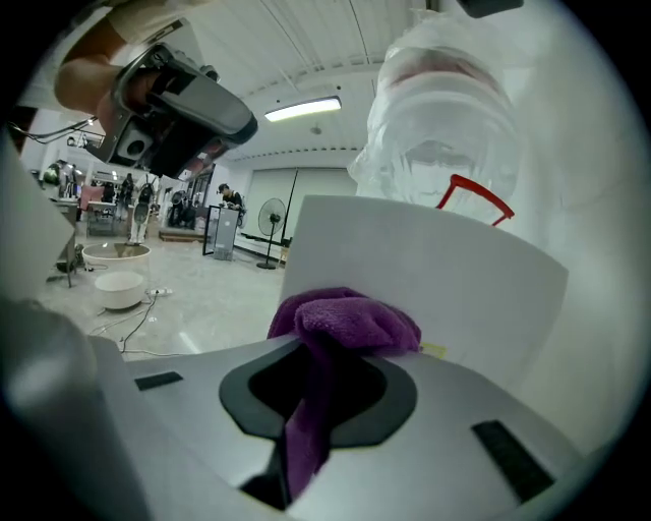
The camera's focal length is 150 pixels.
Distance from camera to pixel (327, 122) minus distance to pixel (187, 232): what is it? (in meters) about -1.45 metres
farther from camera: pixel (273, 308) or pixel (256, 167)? pixel (256, 167)
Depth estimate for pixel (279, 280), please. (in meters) about 2.55 metres
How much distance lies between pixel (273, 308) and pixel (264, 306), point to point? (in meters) about 0.09 metres
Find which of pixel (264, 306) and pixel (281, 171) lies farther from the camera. pixel (281, 171)
